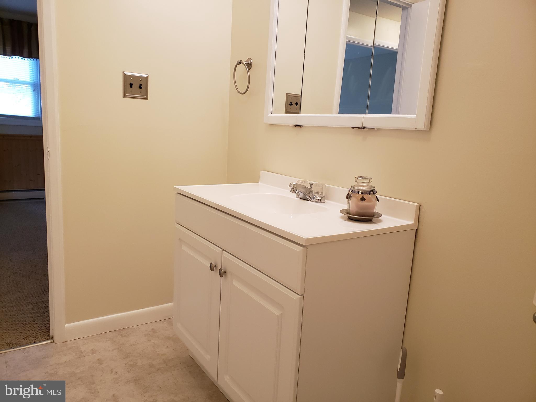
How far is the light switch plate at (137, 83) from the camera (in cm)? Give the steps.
Opposite edges: (135, 73), (135, 98)
Actual size ≈ 12.6 cm
Apparent size = 98 − 73 = 25 px
Focal length ≈ 400 px
Depth = focal length × actual size / apparent size = 400 × 12.6 / 25 = 201.6 cm
